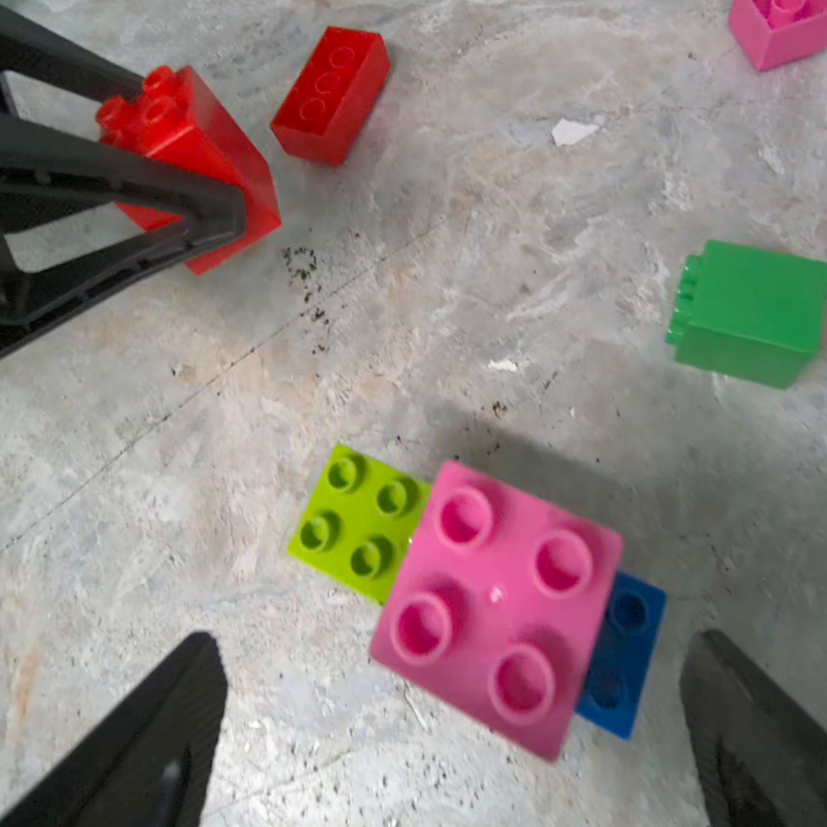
Does the end effector need a leftward or rightward shift to align with the red lego brick near (332,97)?
Answer: left
In the wrist camera, up or down from the end effector centerline, how far is the red lego brick near (332,97) (cm)? Round it.
Answer: 6 up
